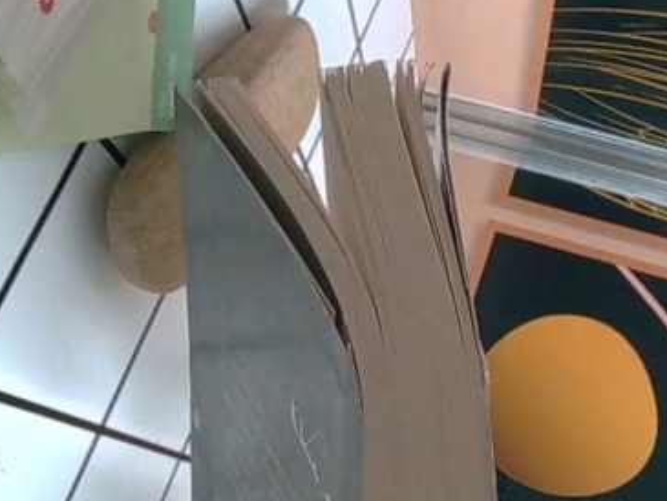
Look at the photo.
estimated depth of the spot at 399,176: 0.103 meters
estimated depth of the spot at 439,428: 0.079 meters
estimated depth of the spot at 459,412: 0.081 meters
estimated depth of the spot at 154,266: 0.288 meters
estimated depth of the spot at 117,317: 0.326 meters
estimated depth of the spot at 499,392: 0.685 meters
